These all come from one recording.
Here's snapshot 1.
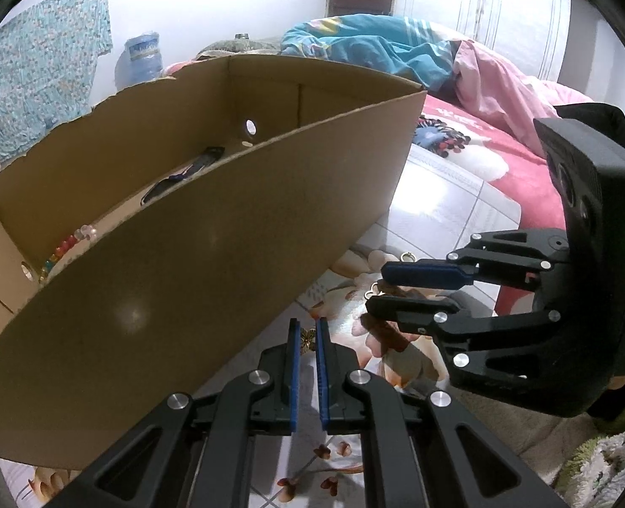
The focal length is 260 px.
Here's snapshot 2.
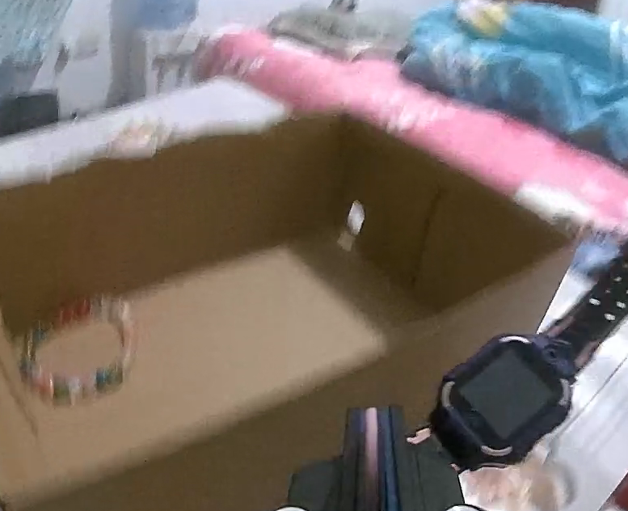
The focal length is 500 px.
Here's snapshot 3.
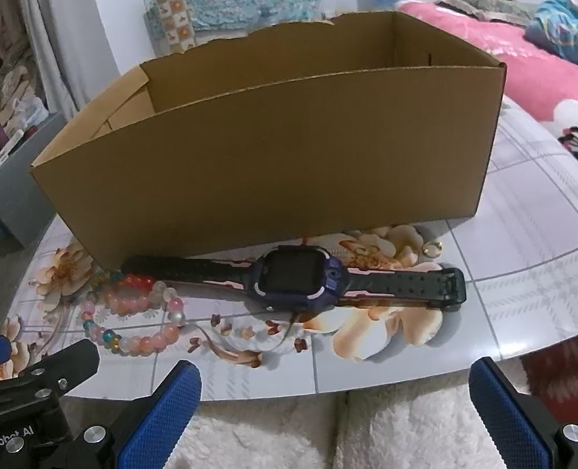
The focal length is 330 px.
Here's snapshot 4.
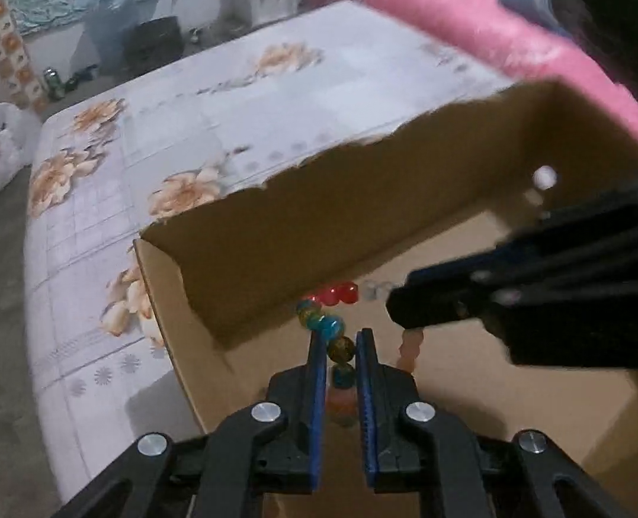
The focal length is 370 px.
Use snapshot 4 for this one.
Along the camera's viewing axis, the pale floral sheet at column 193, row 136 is 35.3 centimetres out.
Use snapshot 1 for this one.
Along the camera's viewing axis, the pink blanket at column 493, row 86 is 38.5 centimetres out.
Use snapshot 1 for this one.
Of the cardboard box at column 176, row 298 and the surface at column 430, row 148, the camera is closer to the cardboard box at column 176, row 298.
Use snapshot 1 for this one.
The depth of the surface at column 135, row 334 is 5.6 centimetres.
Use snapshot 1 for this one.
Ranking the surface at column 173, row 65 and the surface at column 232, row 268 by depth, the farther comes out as the surface at column 173, row 65.
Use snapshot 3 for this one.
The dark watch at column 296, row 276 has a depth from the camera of 17.1 centimetres.
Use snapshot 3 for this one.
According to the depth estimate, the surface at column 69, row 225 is 18.9 centimetres from the camera.
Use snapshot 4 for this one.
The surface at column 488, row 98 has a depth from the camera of 20.2 centimetres.
